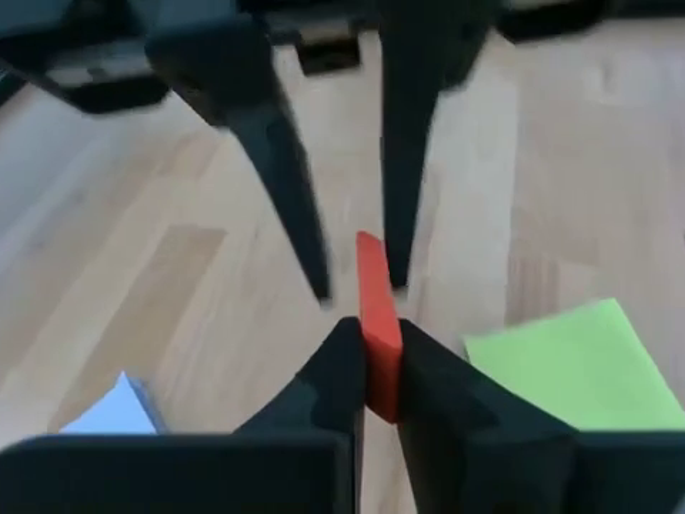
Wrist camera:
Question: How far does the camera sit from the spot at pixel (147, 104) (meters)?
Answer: The spot at pixel (147, 104) sits about 0.171 m away.

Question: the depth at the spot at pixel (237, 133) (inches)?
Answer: Estimated at 4.8 in.

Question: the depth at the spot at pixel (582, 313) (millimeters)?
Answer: About 227 mm.

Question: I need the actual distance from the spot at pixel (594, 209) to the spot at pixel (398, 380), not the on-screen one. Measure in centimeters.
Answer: Close to 24.9 cm.

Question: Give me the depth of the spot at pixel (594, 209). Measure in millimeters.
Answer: Its depth is about 287 mm.

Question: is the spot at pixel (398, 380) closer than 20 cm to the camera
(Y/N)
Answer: Y

